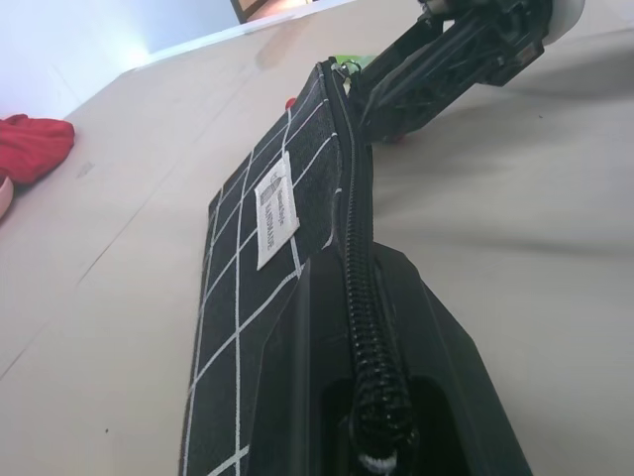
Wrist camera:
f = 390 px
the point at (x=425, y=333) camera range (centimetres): 6
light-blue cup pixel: light-blue cup not found
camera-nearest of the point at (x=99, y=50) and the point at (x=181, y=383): point at (x=181, y=383)
